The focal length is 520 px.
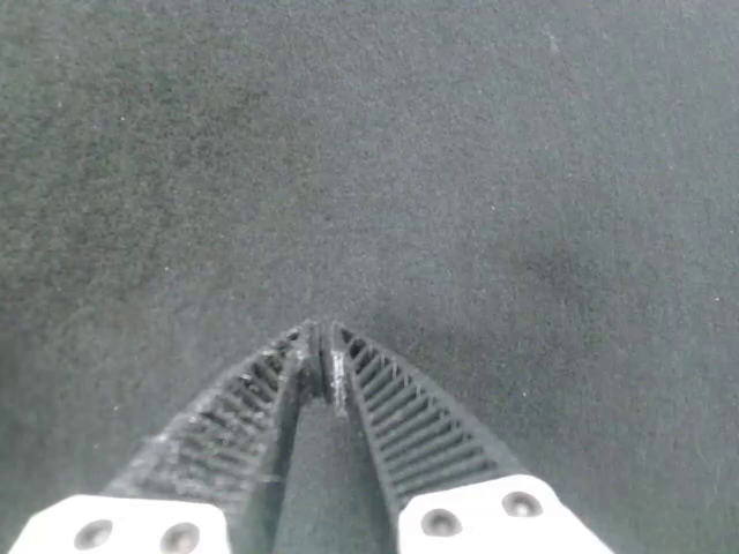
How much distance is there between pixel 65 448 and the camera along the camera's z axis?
0.14 m

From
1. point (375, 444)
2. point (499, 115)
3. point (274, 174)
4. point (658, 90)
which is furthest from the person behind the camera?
point (658, 90)

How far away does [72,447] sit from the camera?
0.14 metres

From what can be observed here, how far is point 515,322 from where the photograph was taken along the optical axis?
0.19m

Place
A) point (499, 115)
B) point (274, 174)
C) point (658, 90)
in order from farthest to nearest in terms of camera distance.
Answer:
point (658, 90) > point (499, 115) > point (274, 174)

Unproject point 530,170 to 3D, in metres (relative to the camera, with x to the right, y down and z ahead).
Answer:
(0.061, -0.043, 0.210)

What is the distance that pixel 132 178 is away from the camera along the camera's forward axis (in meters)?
0.17

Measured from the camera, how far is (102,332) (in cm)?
15.5

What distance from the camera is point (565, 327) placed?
0.635 ft

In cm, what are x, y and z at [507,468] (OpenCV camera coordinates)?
(2.1, 3.1, 8.6)

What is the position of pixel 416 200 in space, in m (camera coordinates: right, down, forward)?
(0.014, -0.029, 0.194)

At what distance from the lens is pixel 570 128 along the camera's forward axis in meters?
0.22

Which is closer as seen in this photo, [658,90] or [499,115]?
[499,115]

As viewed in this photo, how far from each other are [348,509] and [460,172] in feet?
0.41

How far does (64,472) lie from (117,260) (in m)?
0.06

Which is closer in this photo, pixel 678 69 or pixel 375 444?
pixel 375 444

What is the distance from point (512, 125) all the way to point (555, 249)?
0.06 m

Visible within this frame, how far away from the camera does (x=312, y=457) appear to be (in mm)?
159

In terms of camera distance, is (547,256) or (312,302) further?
(547,256)

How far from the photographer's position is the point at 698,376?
0.20 m

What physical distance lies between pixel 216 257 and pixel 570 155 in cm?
14.8

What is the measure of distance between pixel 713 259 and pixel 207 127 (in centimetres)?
20.8

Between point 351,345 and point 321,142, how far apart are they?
0.09 meters
